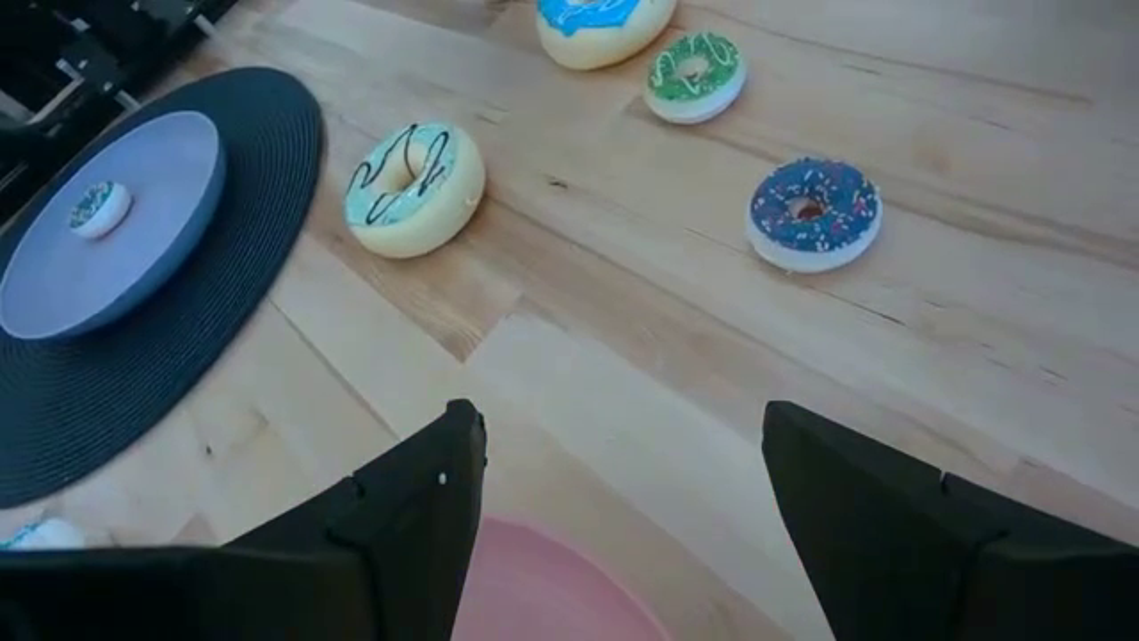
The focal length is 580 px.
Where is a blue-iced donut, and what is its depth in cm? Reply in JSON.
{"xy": [815, 202], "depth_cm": 22.4}
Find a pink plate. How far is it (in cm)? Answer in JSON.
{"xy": [540, 595], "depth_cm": 19.4}
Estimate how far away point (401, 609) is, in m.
0.07
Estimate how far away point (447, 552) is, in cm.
8.3
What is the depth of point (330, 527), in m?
0.06
